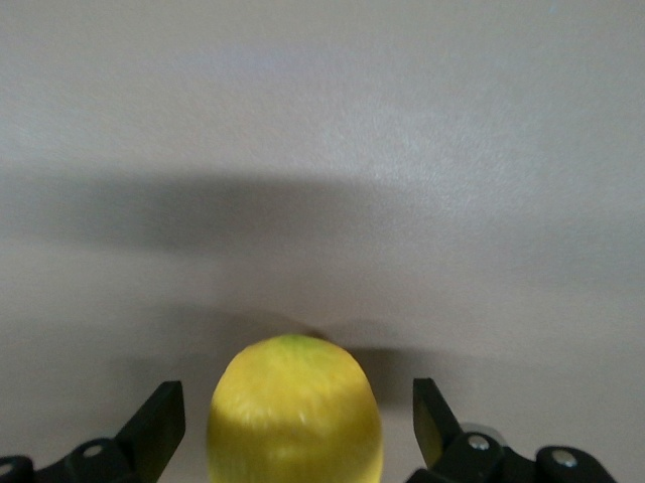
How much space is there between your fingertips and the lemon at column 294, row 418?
About 1.8 in from the lemon at column 294, row 418.
